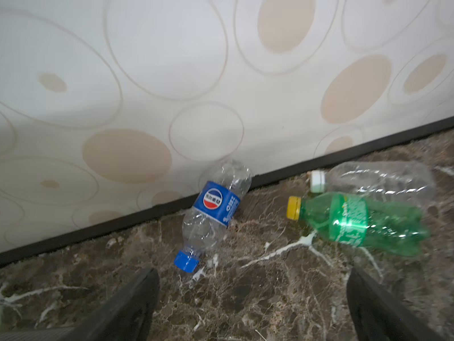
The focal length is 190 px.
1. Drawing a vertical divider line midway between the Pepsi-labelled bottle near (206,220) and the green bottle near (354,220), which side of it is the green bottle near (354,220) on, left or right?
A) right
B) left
A)
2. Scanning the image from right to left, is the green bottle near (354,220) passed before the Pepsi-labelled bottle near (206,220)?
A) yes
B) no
A)
